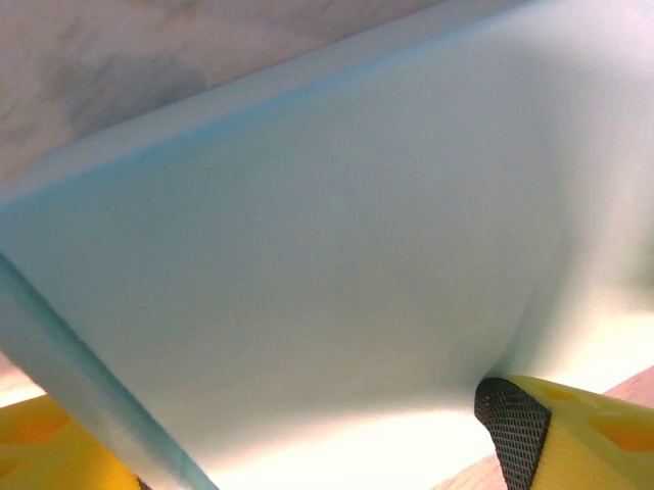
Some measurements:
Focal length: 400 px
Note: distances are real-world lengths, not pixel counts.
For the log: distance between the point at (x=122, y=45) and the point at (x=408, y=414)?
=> That's roughly 10.5 centimetres.
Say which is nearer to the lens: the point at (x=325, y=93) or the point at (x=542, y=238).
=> I'd say the point at (x=325, y=93).
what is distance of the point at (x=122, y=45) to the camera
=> Somewhere near 8.5 centimetres.
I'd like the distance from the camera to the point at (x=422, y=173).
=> That's 6.3 centimetres.
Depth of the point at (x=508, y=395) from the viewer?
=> Close to 8.5 centimetres.
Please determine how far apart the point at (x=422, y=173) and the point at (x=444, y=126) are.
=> Estimated: 0.8 centimetres.
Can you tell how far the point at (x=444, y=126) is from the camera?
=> 6.1 centimetres.
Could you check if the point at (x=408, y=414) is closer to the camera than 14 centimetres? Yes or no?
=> yes
